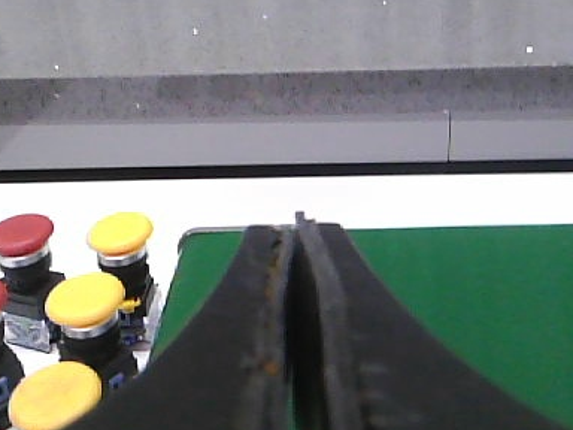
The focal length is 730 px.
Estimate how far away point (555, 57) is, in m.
0.589
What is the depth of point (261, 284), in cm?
9.1
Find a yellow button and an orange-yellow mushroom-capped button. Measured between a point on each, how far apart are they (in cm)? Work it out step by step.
Yellow button: pixel (64, 390), depth: about 31.5 cm
Orange-yellow mushroom-capped button: pixel (120, 233), depth: about 42.4 cm
Difference in the image plane: about 4.8 cm
Depth difference = 42.4 - 31.5 = 10.9 cm
Distance = sqrt(difference in the image plane^2 + depth difference^2) = sqrt(4.8^2 + 10.9^2) = 11.9 cm
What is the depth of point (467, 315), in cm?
35.0
